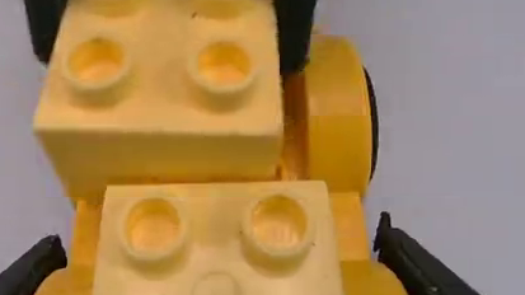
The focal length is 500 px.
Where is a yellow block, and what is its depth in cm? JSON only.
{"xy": [162, 90], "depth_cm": 6.9}
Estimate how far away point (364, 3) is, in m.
0.149
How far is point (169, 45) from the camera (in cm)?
7.3
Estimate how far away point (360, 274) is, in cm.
7.2
